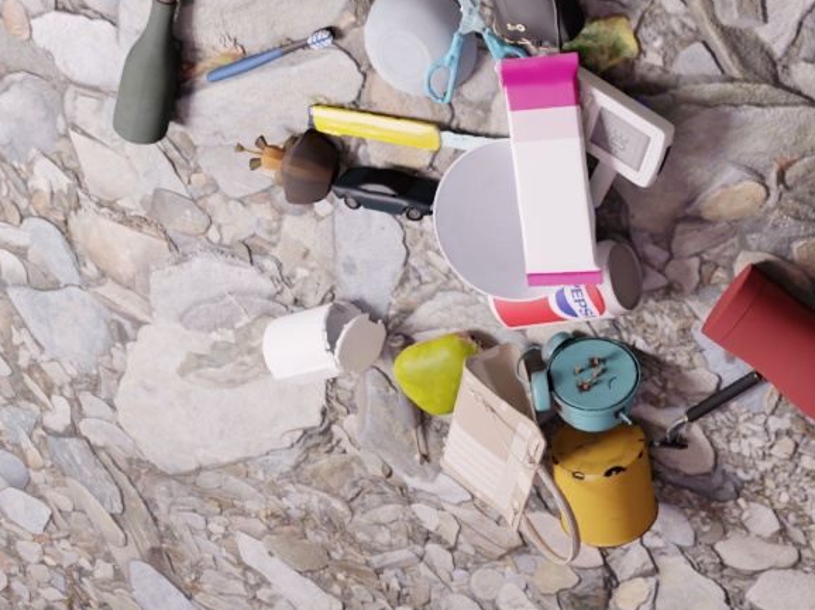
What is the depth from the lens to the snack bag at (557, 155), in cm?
108.7
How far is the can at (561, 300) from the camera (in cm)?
119.3
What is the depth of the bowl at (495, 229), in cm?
114.9
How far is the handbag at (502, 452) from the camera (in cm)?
128.5
